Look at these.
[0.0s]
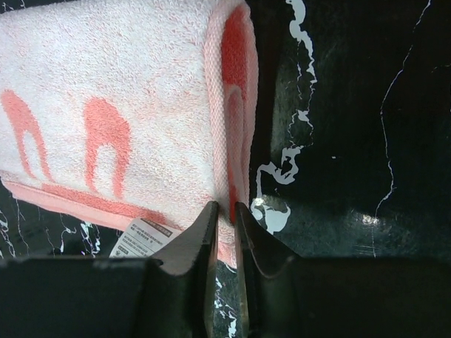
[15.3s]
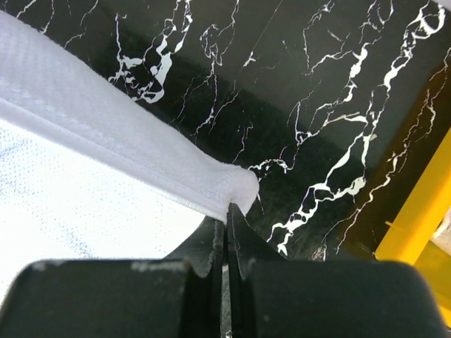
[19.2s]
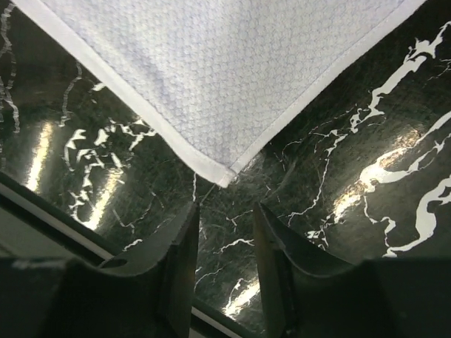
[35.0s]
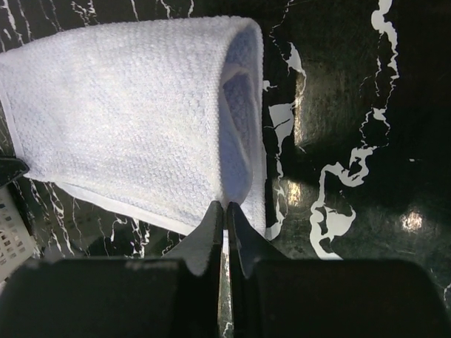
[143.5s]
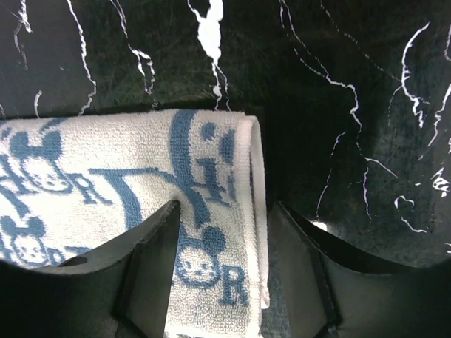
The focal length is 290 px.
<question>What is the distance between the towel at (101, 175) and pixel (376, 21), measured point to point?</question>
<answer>Approx. 5.6 inches</answer>
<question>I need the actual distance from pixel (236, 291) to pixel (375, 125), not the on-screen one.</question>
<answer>Approx. 4.2 inches</answer>
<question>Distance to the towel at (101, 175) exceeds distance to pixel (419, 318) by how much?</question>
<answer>Approx. 4.1 inches</answer>
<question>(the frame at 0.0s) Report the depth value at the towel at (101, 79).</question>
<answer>Approx. 5.9 inches</answer>
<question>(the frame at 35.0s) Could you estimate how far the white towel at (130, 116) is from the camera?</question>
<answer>Approx. 6.9 inches</answer>
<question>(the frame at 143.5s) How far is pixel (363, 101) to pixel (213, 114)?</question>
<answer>Approx. 2.6 inches</answer>
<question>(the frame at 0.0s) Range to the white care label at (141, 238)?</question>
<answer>Approx. 7.0 inches</answer>
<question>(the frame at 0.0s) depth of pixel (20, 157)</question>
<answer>Approx. 8.4 inches</answer>
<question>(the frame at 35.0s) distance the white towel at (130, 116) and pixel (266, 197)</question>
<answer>Approx. 3.8 inches</answer>
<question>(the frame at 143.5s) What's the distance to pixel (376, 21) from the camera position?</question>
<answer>Approx. 4.5 inches</answer>
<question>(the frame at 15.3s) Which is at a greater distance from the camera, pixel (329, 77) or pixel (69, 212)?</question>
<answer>Pixel (329, 77)</answer>
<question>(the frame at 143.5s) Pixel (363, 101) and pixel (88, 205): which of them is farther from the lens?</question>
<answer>Pixel (88, 205)</answer>
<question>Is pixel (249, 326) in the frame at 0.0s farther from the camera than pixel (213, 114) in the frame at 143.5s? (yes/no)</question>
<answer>No</answer>
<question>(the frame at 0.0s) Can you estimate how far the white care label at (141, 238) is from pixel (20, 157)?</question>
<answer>Approx. 4.6 inches</answer>
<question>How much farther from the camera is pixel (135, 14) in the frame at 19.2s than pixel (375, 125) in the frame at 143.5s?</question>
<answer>1.4 inches</answer>
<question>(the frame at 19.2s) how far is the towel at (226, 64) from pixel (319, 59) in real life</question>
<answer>Approx. 2.0 inches</answer>
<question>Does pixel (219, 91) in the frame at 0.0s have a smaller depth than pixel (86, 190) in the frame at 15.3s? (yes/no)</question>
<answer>Yes</answer>
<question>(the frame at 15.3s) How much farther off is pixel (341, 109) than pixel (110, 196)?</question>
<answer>Approx. 1.9 inches</answer>
